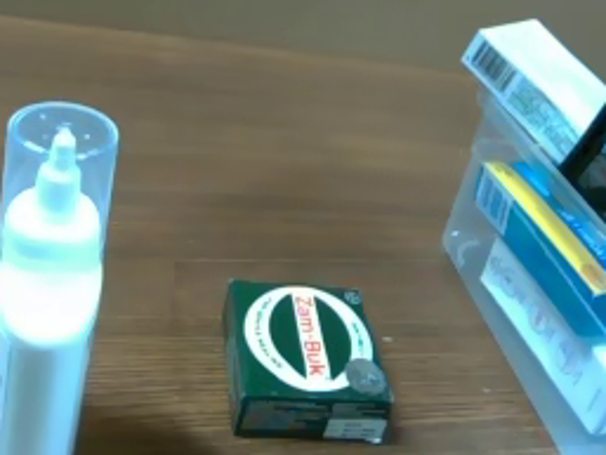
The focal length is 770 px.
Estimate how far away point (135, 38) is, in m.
0.596
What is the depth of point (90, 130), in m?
0.217
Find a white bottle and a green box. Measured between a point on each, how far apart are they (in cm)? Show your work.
White bottle: pixel (48, 248), depth ≈ 20.4 cm
Green box: pixel (312, 392), depth ≈ 30.1 cm
Difference in the image plane ≈ 10.2 cm
Depth difference = 30.1 - 20.4 = 9.7 cm
Distance = √(difference in the image plane² + depth difference²) = √(10.2² + 9.7²) = 14.1 cm
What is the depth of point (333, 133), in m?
0.542
